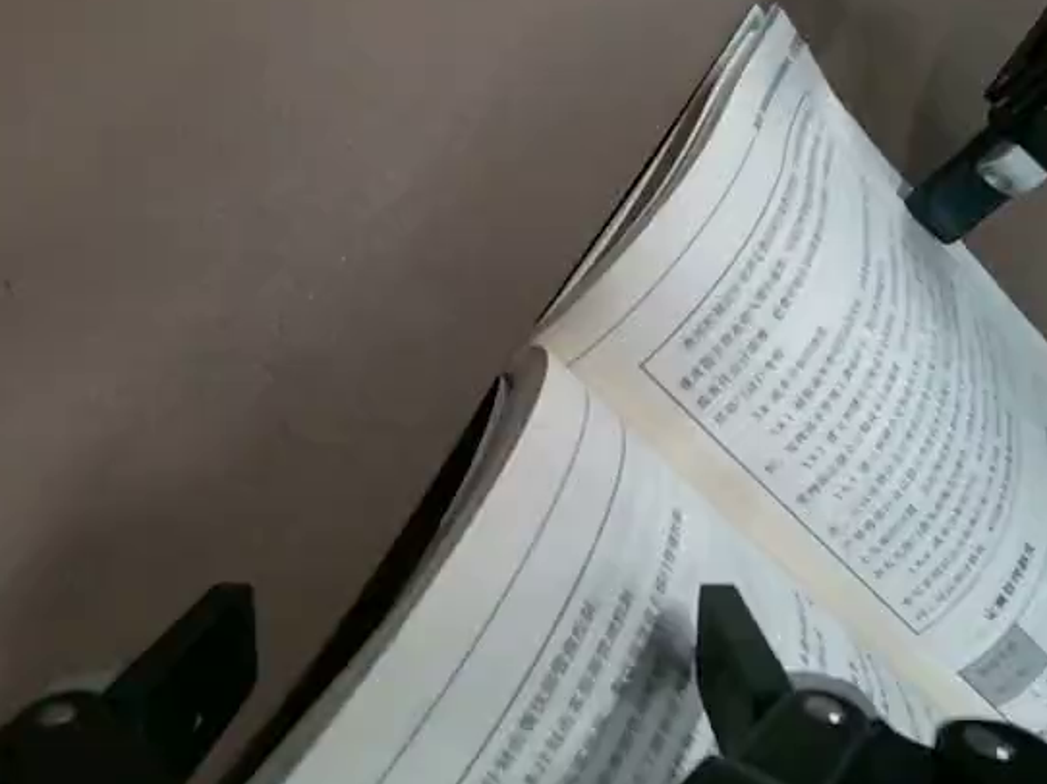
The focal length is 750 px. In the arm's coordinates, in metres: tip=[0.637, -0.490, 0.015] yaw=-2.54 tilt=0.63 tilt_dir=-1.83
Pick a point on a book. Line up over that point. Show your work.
Book: pixel (777, 394)
Going straight down, the gripper lands at: (481, 595)
Gap right in the picture ≈ 0.077 m
Gap up in the picture ≈ 0.048 m
Picture right, in the arm's axes = (cos(yaw), sin(yaw)) = (cos(-2.54), sin(-2.54)) = (-0.824, -0.566)
Picture up, in the arm's axes = (-sin(yaw), cos(yaw)) = (0.566, -0.824)
Move = gap right × picture right + gap up × picture up = 0.077 × (-0.824, -0.566) + 0.048 × (0.566, -0.824) = (-0.036, -0.083) m
Goal = tip + move = (0.637, -0.490) + (-0.036, -0.083) = (0.601, -0.573) m
Distance to move = √((-0.036)² + (-0.083)²) = 0.090 m
Lined up already (within 0.02 m)? 0.090 ≥ 0.02, so no
